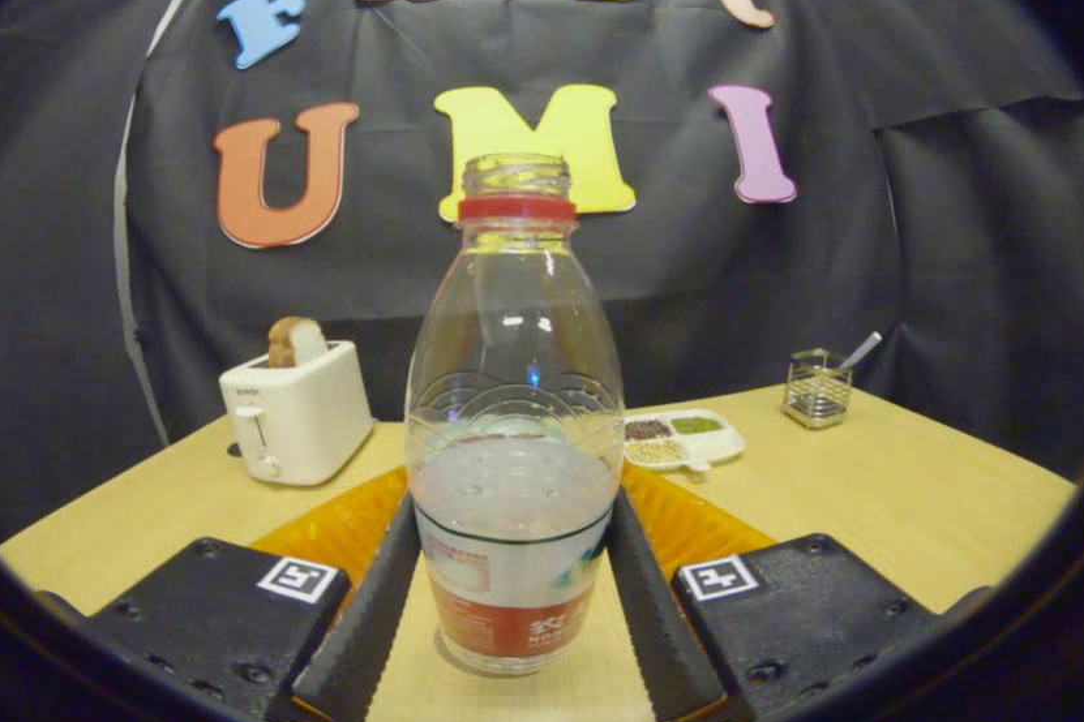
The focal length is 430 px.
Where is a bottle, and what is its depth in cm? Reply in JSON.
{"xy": [513, 385], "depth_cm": 9.5}
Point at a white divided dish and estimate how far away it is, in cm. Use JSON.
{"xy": [710, 447], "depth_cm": 45.0}
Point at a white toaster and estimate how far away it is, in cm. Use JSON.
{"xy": [298, 408], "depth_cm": 42.1}
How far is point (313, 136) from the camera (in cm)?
69.4
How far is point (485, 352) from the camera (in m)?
0.10
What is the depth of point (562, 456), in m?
0.10
